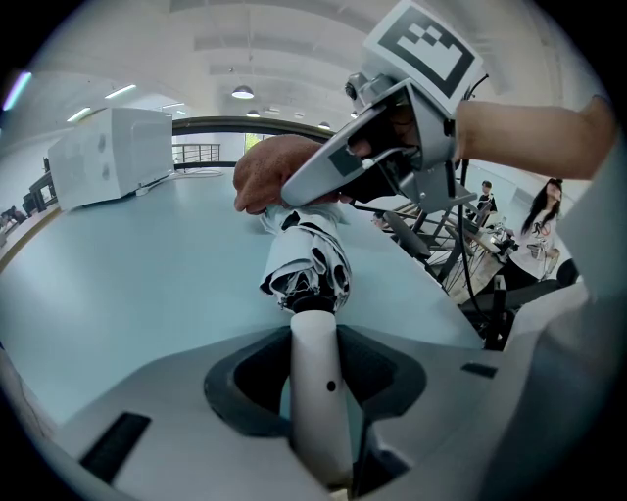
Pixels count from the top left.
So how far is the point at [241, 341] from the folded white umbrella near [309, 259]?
9.0 cm.

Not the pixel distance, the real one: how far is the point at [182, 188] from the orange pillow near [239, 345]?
No orange pillow visible.

